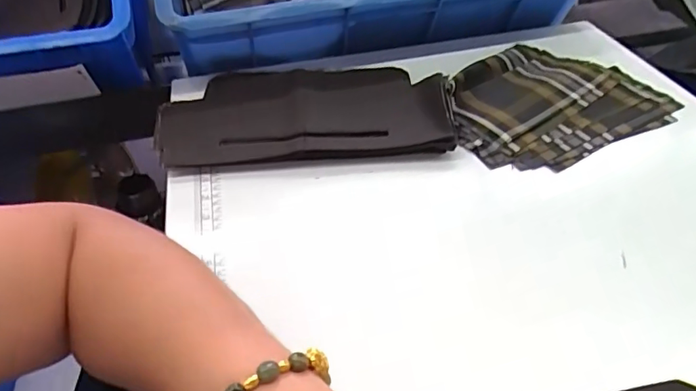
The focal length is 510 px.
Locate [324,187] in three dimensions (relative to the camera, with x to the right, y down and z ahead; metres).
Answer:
(-0.022, -0.008, 0.471)

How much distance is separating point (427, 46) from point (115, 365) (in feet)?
1.645

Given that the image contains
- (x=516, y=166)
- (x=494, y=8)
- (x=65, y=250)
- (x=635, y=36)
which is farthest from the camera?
(x=635, y=36)

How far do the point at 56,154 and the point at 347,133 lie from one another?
460 millimetres

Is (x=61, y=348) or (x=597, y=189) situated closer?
(x=61, y=348)

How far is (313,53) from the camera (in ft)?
2.034

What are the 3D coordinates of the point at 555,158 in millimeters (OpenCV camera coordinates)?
(188, -34, 464)

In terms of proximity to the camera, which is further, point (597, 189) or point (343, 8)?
point (343, 8)

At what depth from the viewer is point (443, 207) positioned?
47.5 cm

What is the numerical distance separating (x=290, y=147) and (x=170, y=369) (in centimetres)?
25.5

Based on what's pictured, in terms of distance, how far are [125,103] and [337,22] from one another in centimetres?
26.3

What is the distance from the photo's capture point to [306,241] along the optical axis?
0.498 m

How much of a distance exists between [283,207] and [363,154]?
0.089 meters

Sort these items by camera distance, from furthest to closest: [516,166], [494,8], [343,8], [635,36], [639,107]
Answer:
[635,36], [494,8], [343,8], [639,107], [516,166]

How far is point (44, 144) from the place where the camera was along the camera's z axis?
673mm

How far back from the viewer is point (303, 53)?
0.614m

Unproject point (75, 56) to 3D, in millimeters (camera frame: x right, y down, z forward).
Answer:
(-279, -143, 526)

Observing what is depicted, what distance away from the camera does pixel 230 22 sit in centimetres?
54.2

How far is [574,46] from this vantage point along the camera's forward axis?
2.001 ft

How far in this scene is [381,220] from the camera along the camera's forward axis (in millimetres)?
480

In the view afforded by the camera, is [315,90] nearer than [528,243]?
No

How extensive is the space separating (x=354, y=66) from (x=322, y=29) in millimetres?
55

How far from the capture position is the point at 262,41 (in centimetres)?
58.3
